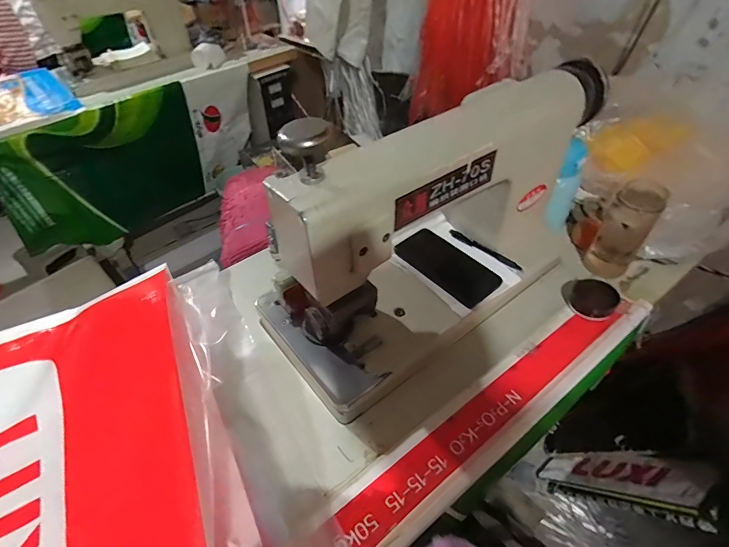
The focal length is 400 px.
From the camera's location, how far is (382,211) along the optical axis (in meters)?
0.434

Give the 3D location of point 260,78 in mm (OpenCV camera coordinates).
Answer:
(-396, -732, 1533)

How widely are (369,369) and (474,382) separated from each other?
0.507 ft

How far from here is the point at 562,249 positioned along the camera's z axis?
0.728 meters

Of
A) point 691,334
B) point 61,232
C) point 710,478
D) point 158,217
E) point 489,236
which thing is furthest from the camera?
point 158,217

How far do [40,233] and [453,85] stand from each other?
1.505 meters

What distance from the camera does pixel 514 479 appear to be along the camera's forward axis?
108.7cm

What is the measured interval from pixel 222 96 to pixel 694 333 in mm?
1591

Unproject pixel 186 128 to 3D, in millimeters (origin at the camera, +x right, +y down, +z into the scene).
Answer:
(-673, -541, 1506)

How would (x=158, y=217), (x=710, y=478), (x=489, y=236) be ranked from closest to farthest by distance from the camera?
1. (x=489, y=236)
2. (x=710, y=478)
3. (x=158, y=217)

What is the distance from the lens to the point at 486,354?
23.40 inches

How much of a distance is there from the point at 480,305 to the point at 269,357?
32.7 centimetres

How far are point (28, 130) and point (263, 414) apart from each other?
123.9 centimetres

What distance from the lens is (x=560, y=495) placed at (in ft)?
3.468

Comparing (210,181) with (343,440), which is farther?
(210,181)

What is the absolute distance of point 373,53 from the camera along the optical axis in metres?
1.451

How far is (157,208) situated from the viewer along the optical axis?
1.655m

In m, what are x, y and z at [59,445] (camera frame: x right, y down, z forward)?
(-0.354, 0.200, 0.439)

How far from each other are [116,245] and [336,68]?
1140mm

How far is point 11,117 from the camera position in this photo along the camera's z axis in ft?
3.890

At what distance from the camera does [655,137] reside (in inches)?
28.25

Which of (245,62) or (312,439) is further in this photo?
(245,62)

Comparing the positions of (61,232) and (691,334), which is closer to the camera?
(691,334)
